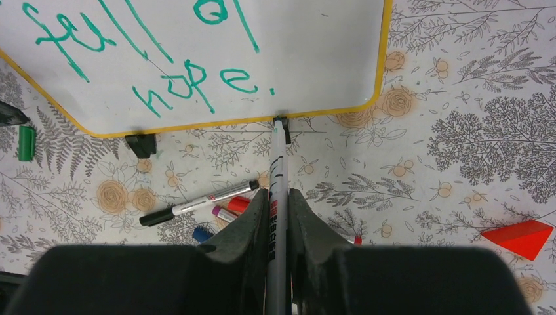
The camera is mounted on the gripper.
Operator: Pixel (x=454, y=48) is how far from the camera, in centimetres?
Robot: 26.4
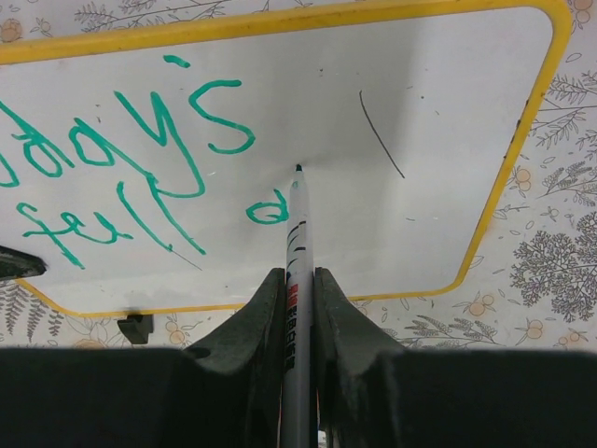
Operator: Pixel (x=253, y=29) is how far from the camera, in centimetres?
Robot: 13.6
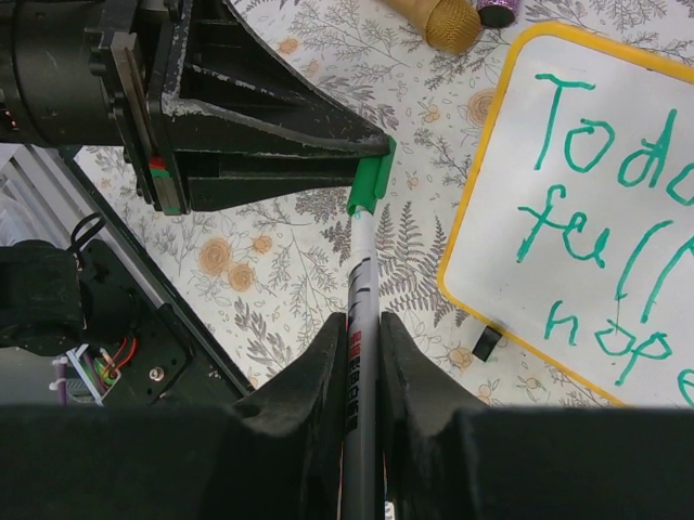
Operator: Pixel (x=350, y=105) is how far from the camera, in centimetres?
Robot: 46.7
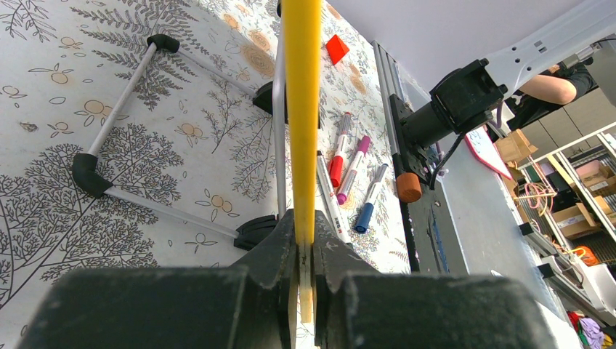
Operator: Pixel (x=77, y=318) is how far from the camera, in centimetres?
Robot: 3.1
